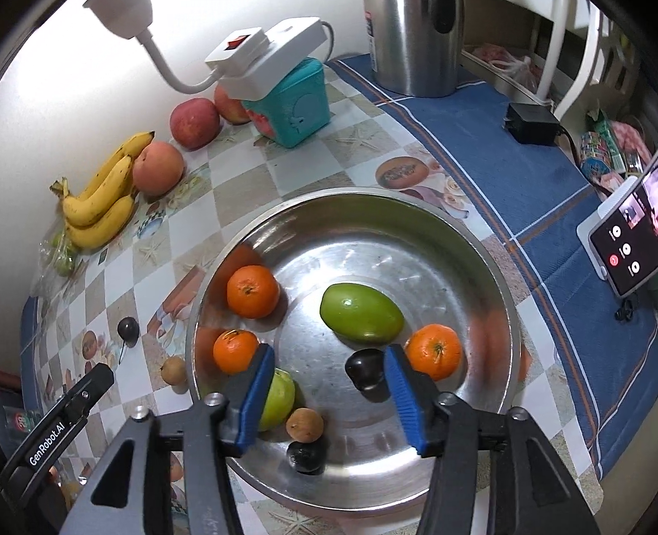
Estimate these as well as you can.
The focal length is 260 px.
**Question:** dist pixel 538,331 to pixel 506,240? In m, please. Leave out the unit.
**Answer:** 0.083

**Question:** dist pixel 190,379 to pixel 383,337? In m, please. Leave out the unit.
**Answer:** 0.142

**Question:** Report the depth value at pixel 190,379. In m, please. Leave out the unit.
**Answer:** 0.159

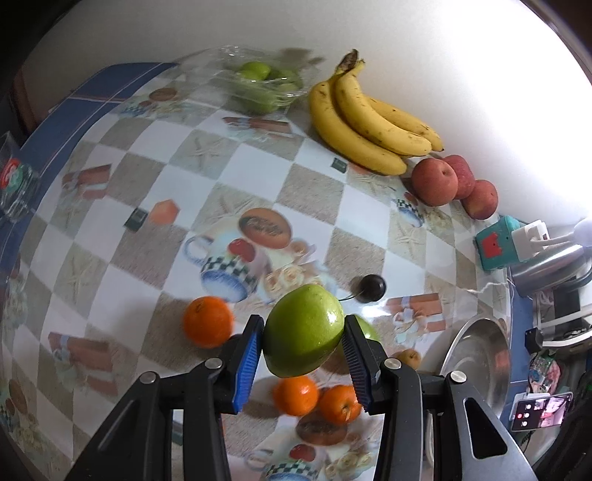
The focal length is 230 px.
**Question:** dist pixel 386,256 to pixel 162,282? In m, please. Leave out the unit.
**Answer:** 0.232

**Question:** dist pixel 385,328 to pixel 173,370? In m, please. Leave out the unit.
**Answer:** 0.208

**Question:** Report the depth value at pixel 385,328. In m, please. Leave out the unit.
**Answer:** 0.220

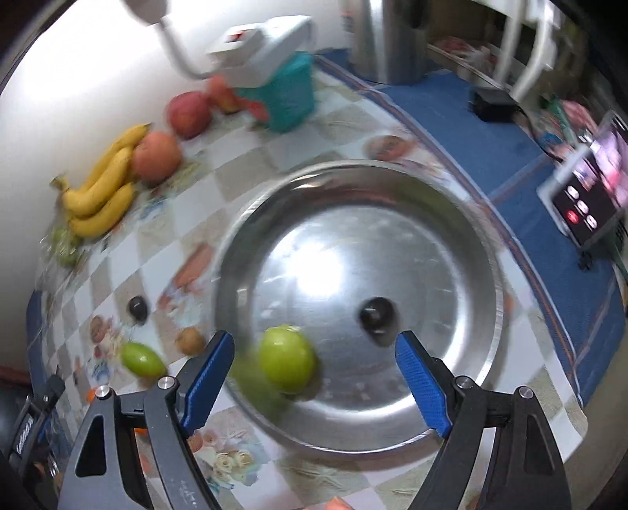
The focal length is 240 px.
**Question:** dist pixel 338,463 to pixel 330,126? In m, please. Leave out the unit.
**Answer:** 0.348

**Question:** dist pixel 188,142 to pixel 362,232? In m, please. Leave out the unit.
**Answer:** 0.298

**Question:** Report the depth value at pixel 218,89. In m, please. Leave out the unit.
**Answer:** 0.248

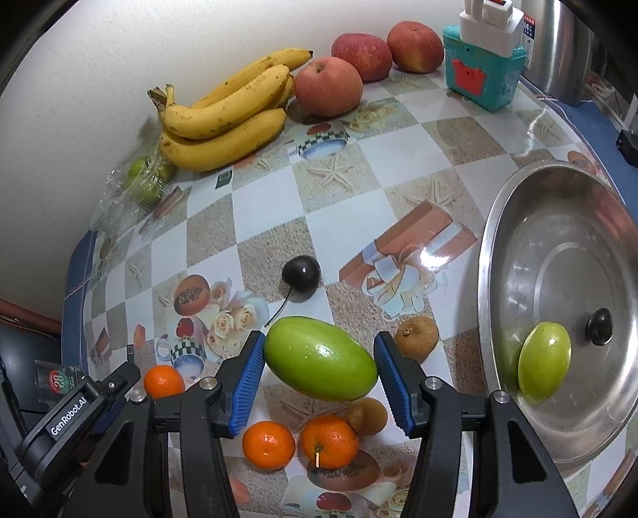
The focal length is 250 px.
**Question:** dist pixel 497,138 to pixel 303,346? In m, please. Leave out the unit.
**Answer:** 0.252

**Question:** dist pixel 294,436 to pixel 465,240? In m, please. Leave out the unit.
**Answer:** 0.191

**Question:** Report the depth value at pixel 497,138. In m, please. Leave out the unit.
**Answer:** 0.162

